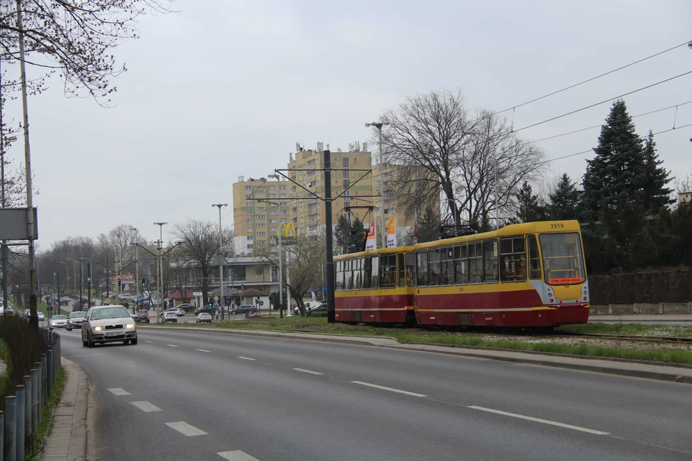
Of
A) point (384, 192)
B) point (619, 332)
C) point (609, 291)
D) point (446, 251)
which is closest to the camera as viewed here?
point (619, 332)

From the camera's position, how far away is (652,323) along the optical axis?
29.8 metres

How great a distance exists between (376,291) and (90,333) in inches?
475

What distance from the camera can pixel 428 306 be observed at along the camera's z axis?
97.0 feet

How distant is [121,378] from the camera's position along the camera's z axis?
16797 millimetres

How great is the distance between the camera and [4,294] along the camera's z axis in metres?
42.7

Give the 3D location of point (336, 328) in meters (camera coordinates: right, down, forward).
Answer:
(-0.44, 4.33, 33.69)

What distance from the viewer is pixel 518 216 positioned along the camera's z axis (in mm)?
53469

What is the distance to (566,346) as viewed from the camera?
17.2 metres

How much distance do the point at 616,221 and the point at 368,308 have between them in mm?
17576

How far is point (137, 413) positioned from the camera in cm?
1134

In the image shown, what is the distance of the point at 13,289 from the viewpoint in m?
60.9

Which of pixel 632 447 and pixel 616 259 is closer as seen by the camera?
pixel 632 447

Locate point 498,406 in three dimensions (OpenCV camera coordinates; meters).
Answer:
(2.10, 2.42, 10.45)

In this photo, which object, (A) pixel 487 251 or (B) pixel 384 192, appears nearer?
(A) pixel 487 251

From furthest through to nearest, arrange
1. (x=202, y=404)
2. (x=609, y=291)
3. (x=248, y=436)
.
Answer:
1. (x=609, y=291)
2. (x=202, y=404)
3. (x=248, y=436)

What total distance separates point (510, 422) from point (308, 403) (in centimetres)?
351

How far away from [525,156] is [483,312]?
101ft

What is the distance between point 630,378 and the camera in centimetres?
1317

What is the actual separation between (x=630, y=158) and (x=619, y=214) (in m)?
12.2

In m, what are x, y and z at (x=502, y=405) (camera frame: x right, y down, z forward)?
(2.17, 2.43, 10.55)

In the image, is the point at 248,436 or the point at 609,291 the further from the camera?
the point at 609,291

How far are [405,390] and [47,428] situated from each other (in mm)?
5558
